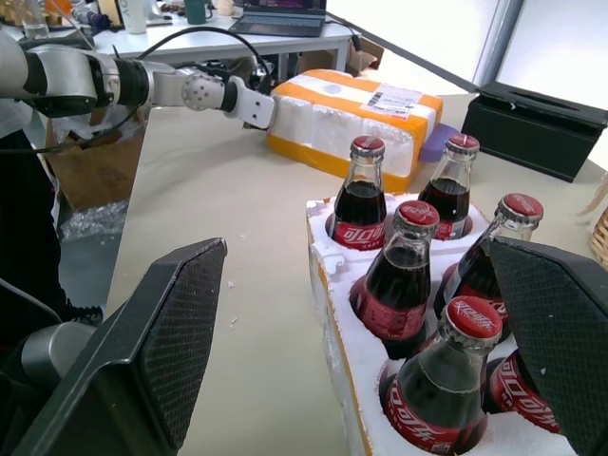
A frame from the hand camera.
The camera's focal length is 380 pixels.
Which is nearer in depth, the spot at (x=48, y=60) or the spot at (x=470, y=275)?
spot at (x=470, y=275)

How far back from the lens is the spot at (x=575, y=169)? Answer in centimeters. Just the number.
61.8

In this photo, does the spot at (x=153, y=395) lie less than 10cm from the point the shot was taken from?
Yes.

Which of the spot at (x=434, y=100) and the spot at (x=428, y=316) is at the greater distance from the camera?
spot at (x=434, y=100)

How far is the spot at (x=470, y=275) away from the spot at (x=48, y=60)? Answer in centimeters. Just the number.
45.6

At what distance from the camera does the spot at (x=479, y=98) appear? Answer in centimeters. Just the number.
66.4

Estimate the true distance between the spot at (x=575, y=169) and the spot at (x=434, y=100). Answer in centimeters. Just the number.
26.4

